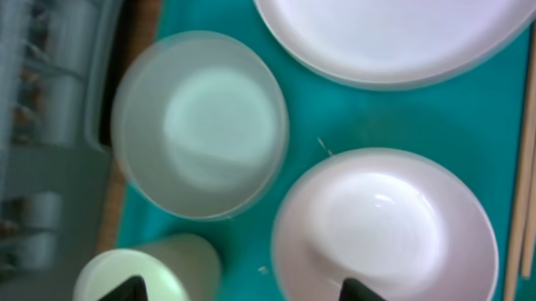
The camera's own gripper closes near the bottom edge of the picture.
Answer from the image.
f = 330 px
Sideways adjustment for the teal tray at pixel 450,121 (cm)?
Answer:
right: 13.5
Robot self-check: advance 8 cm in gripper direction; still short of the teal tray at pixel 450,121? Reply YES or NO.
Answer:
YES
